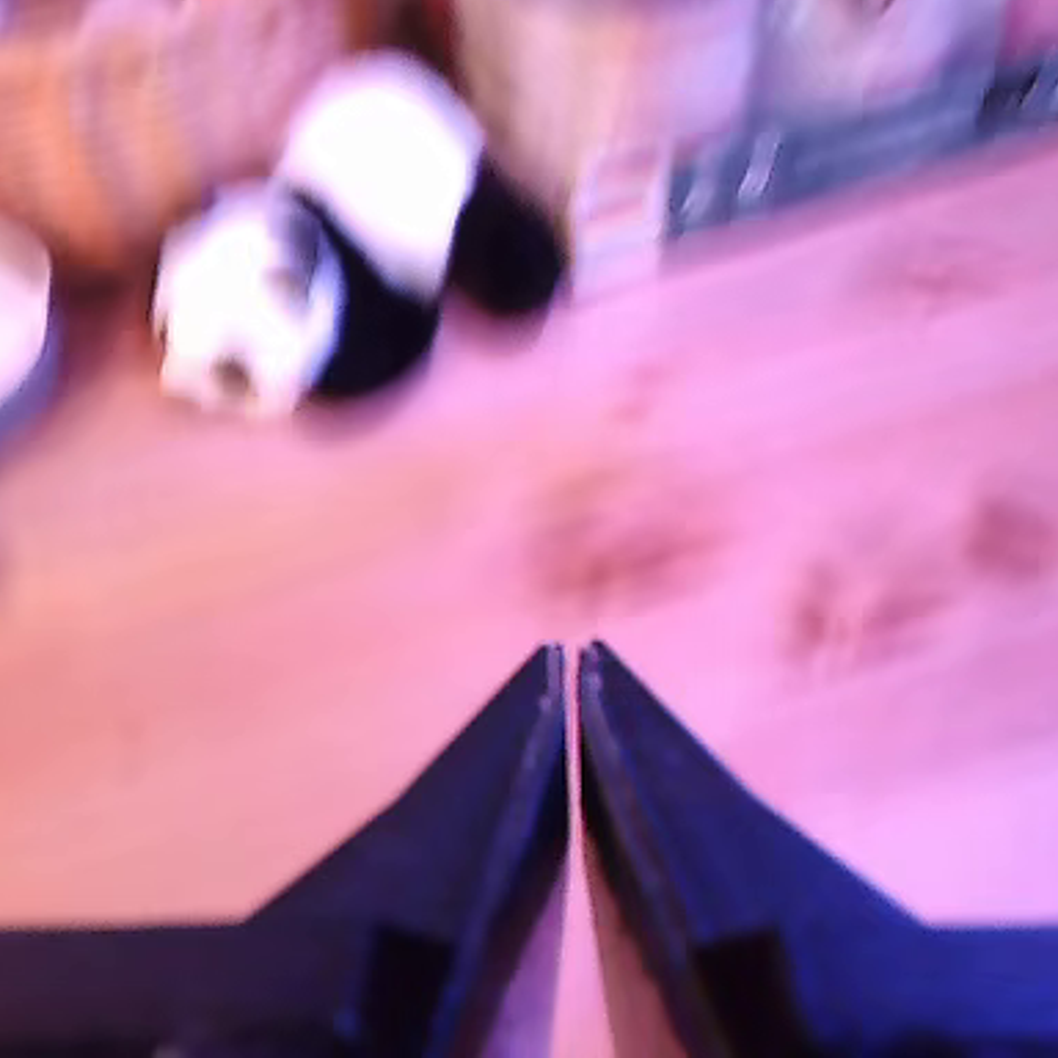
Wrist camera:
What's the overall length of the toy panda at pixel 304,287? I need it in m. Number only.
0.145
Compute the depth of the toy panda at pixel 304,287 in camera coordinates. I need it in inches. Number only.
17.6
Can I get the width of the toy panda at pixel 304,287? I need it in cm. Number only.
10.2
